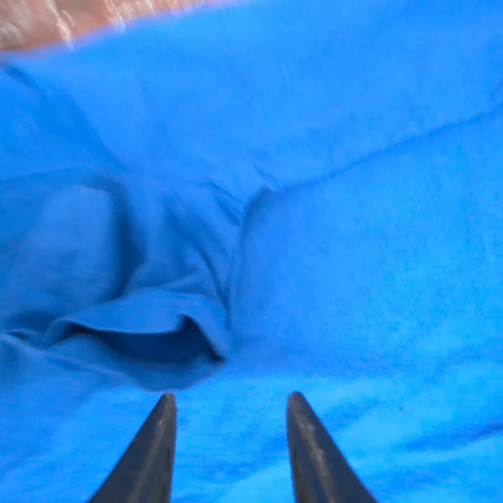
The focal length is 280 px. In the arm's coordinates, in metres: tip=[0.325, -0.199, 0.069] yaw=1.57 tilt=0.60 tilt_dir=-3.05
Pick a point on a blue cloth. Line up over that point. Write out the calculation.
Blue cloth: pixel (237, 205)
Where the gripper would land: (235, 368)
Error right in the image ≈ 0.002 m
Error up in the image ≈ 0.081 m
Image right, in the arm's axes = (cos(yaw), sin(yaw)) = (cos(1.57), sin(1.57)) = (0.001, 1.000)
Image up, in the arm's axes = (-sin(yaw), cos(yaw)) = (-1.000, 0.001)
Move = error right × image right + error up × image up = 0.002 × (0.001, 1.000) + 0.081 × (-1.000, 0.001) = (-0.081, 0.002) m
Target = tip + move = (0.325, -0.199) + (-0.081, 0.002) = (0.244, -0.197) m
Distance to move = √((-0.081)² + 0.002²) = 0.081 m
Already lined up (within 0.02 m)? 0.081 ≥ 0.02, so no
